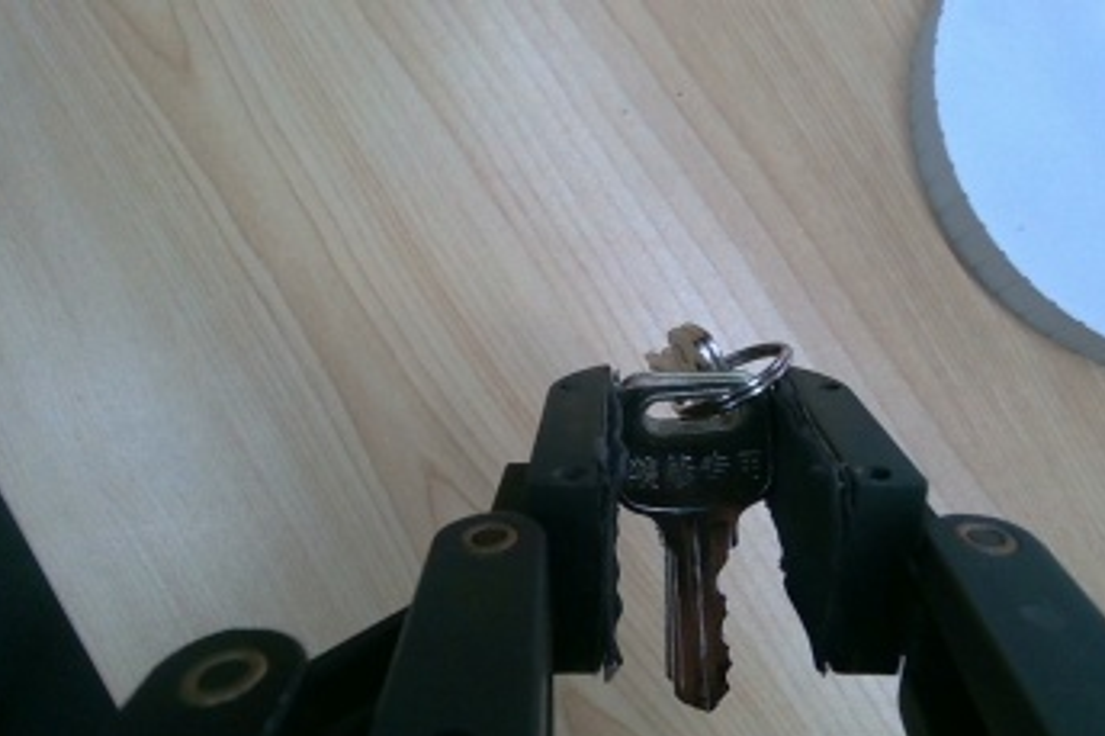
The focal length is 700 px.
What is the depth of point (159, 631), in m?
0.185
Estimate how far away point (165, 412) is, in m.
0.193
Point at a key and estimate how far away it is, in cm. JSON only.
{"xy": [698, 474], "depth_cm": 10.0}
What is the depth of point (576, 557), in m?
0.077
